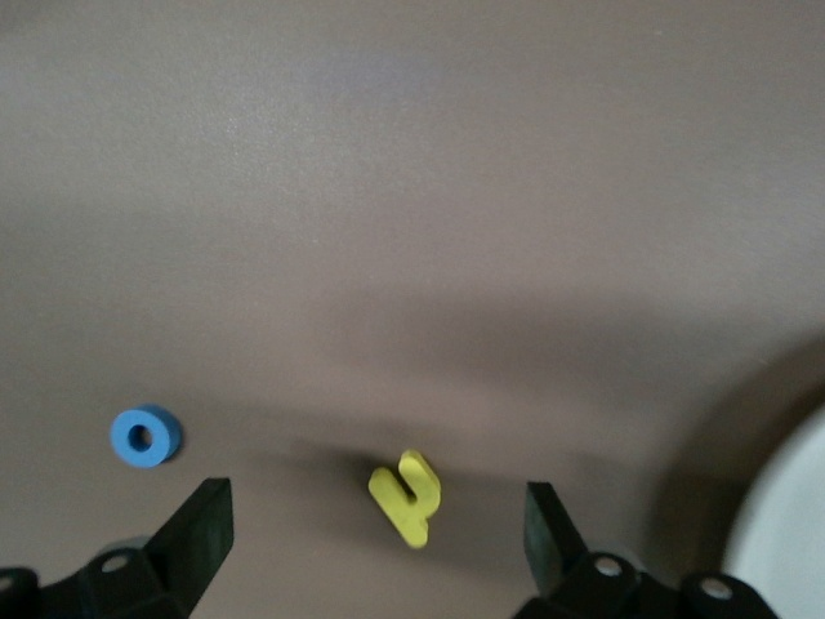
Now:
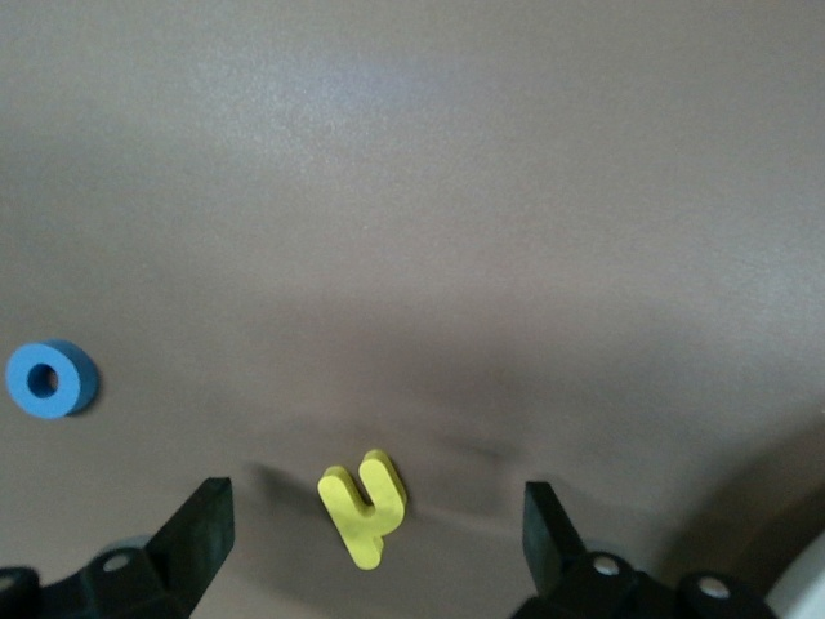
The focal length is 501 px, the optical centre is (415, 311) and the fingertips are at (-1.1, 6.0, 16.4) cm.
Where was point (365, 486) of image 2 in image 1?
[406, 481]
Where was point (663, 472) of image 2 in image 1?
[644, 430]
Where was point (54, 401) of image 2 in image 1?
[151, 453]
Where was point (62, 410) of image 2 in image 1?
[158, 459]
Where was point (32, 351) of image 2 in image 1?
[128, 416]
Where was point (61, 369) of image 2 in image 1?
[152, 426]
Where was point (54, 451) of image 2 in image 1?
[155, 492]
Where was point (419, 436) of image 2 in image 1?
[446, 426]
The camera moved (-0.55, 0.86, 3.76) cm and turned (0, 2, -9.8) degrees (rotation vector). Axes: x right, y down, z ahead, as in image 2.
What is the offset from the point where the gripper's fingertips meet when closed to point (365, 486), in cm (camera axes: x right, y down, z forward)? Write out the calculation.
Match in image 1: (406, 481)
Lens distortion: small, but there's too little parallax to triangulate reliably
Estimated depth ~ 15.6 cm
Right of the camera = (x - centre x) * depth / focal length = (365 - 415) * 15.6 / 501 = -1.6 cm
Down from the camera = (y - centre y) * depth / focal length = (486 - 311) * 15.6 / 501 = 5.4 cm
Offset = (right, down, depth) - fingertips = (-1.6, 5.4, 15.6) - (-1.1, 6.0, 16.4) = (-0.5, -0.6, -0.8) cm
Would closing now pinch that exact spot? yes
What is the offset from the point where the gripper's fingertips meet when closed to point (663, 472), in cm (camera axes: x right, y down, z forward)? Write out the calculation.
Match in image 1: (644, 430)
Lens distortion: small
Without the rotation = (644, 430) rotated by (0, -2, 9.8) degrees = (600, 464)
Parallax in x = 600 - 663 = -63 px
Pixels from centre = 600 - 415 = 185 px
Depth = (focal length * move right - pixels from centre * move ahead) / parallax = (501 * (-0.55) - 185 * 3.76) / (-63) = (-275.55 - 695.6) / (-63) = -971.15 / (-63) = 15.4 cm
Right of the camera = (x - centre x) * depth / focal length = (663 - 415) * 15.4 / 501 = 7.6 cm
Down from the camera = (y - centre y) * depth / focal length = (472 - 311) * 15.4 / 501 = 4.9 cm
Offset = (right, down, depth) - fingertips = (7.6, 4.9, 15.4) - (-1.1, 6.0, 16.4) = (8.7, -1.1, -1.0) cm
Would closing now pinch that exact spot? no
